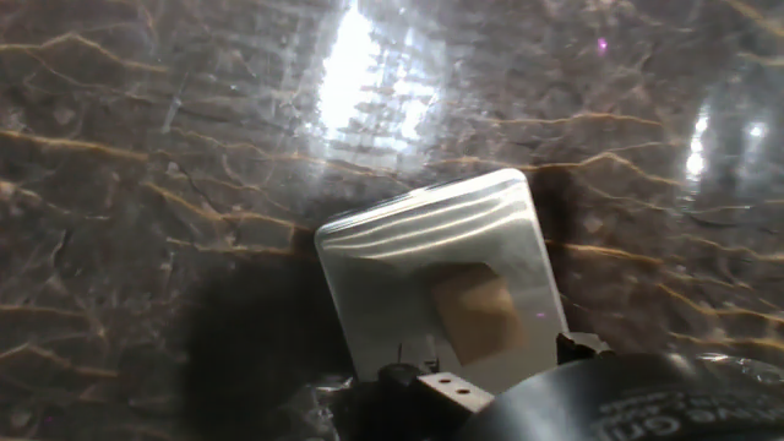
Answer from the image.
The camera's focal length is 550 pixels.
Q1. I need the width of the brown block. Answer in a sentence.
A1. It measures about 1.3 inches.

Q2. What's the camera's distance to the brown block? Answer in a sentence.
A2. Its depth is about 9.7 inches.

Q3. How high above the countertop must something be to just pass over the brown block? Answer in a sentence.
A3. It reaches 1.6 inches.

